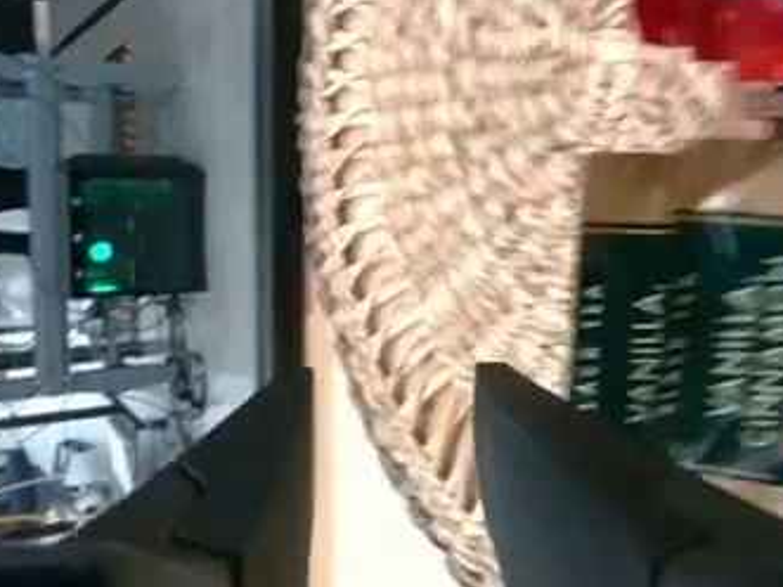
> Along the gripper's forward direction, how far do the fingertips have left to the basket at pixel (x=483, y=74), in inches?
6.4 inches.
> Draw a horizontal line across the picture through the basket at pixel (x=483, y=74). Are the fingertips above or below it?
Below.
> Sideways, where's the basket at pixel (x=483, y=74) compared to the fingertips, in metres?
Right: 0.040 metres.
